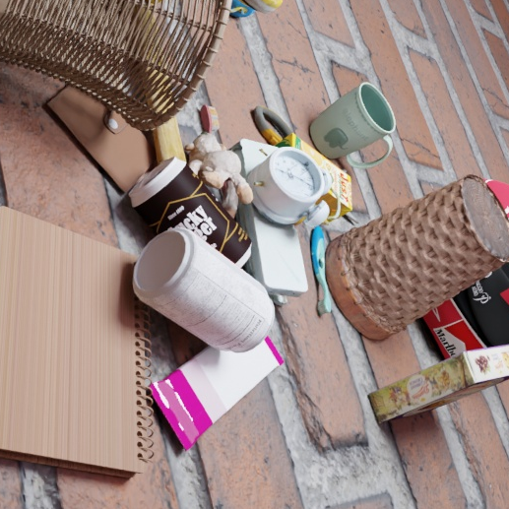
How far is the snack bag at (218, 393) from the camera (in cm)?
91.0
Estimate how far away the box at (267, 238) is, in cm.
106.6
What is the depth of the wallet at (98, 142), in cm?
94.7
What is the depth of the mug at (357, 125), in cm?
130.1
